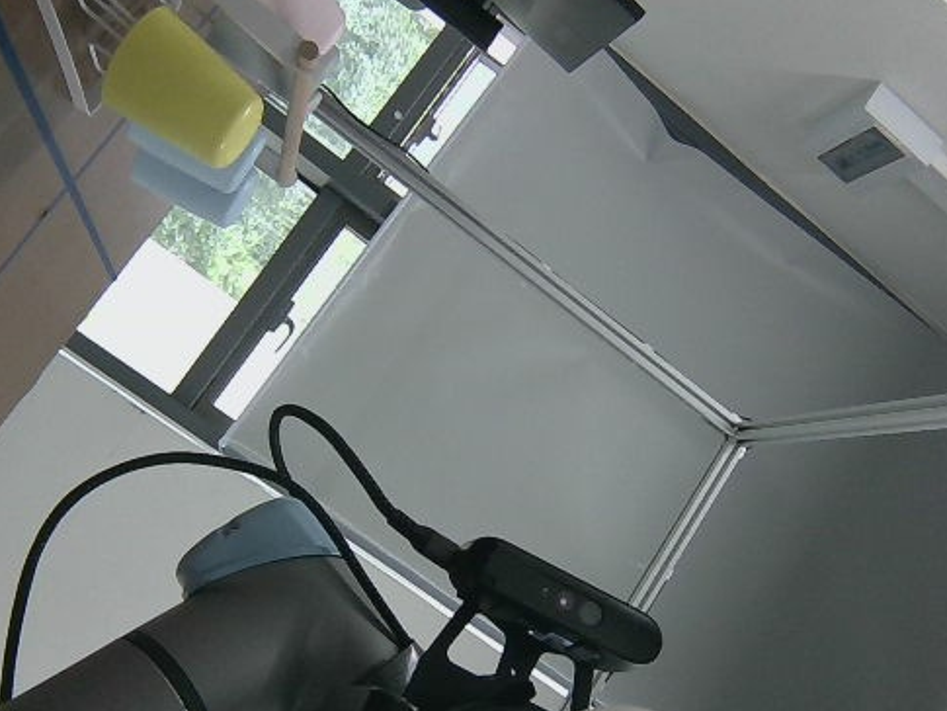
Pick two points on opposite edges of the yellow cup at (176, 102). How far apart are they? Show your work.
Real size ≈ 6.4 cm
Edge pixels: (154, 133), (214, 53)
Size in the image = sqrt((214 - 154)^2 + (133 - 53)^2) = 100 px
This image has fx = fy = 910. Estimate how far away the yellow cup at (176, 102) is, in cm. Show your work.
Distance = focal length * real size / size in the image = 910 * 6.4 / 100 = 58.2 cm
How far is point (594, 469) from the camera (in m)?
2.765
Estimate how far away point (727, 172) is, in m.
2.950
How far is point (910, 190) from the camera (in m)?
2.652
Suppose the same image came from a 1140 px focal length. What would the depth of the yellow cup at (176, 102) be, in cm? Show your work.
Distance = focal length * real size / size in the image = 1140 * 6.4 / 100 = 73.0 cm
